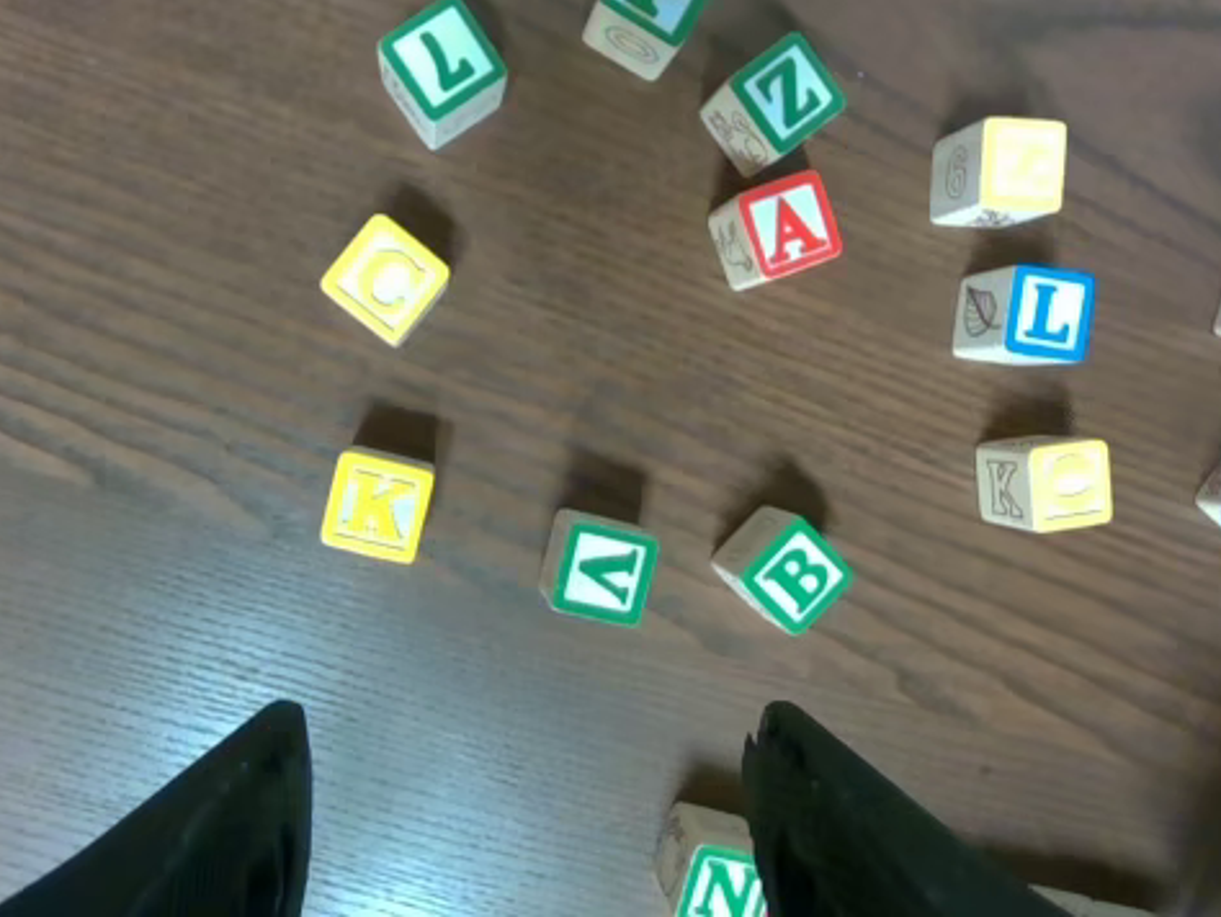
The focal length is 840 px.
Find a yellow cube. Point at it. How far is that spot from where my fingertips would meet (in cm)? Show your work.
Where the fingertips would meet: at (516, 751), depth ≈ 9.5 cm
Yellow cube: at (390, 274), depth ≈ 25.9 cm
Forward = object depth - fingertip depth = 25.9 - 9.5 = 16.4 cm
Right of the fingertips ≈ -4.1 cm
Down from the fingertips ≈ -9.0 cm
Distance = √(forward² + right² + down²) = √(16.4² + (-4.1)² + (-9.0)²) = 19.2 cm
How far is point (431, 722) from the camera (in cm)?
30.0
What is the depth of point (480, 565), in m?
0.298
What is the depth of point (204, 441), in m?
0.285
